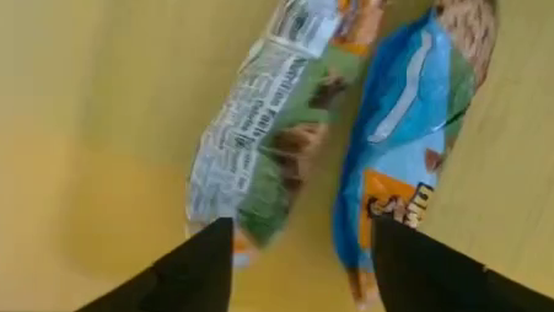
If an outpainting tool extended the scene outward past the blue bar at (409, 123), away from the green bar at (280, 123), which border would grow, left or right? right
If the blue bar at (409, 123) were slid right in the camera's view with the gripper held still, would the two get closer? no
